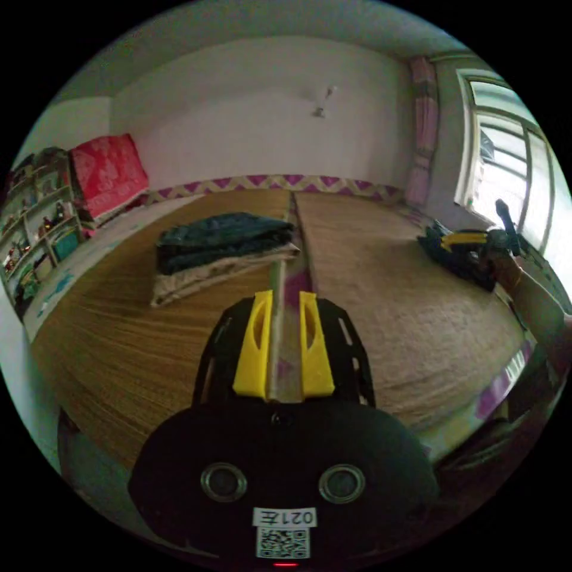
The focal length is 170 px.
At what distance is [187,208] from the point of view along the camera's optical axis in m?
1.239

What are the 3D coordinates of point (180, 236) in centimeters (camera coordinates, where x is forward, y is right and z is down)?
(45.9, -34.8, -17.0)

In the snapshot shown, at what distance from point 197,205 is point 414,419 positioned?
183.6 centimetres

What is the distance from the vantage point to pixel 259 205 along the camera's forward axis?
1140 mm

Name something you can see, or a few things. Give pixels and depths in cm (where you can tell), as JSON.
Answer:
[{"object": "woven mat", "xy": [381, 297], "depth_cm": 45.8}, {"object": "dark gray jeans", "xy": [462, 258]}]

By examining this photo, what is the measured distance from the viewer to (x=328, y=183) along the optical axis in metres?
1.786

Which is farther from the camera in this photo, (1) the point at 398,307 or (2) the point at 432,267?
(2) the point at 432,267

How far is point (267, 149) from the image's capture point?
1.548 meters

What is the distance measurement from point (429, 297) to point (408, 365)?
0.317m

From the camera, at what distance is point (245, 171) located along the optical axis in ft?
5.628

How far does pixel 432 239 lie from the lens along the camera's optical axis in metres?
0.650

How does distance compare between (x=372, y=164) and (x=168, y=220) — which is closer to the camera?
(x=168, y=220)

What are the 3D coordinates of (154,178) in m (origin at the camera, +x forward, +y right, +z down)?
(1.604, -1.906, -1.582)

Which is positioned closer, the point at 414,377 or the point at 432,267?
the point at 414,377

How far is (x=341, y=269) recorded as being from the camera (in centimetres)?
55.2

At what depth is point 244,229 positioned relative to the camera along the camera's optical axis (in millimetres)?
507

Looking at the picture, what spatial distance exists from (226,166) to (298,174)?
89.3 cm

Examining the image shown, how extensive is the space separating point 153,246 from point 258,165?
1.639 meters
